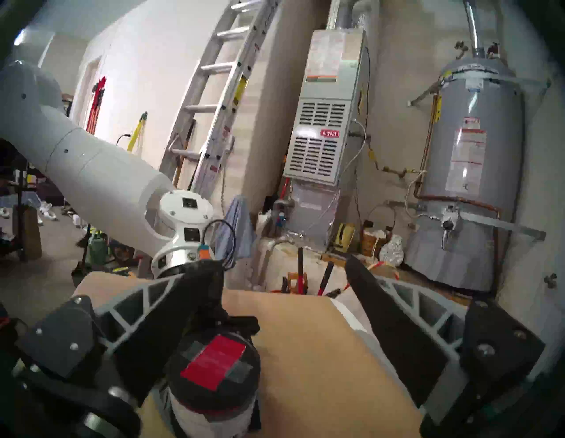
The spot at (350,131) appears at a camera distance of 126 cm.
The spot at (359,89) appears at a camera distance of 127 cm.
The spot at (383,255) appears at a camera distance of 142 cm.
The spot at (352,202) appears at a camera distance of 183 cm.
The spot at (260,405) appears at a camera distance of 19 cm.
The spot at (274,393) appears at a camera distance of 21 cm.
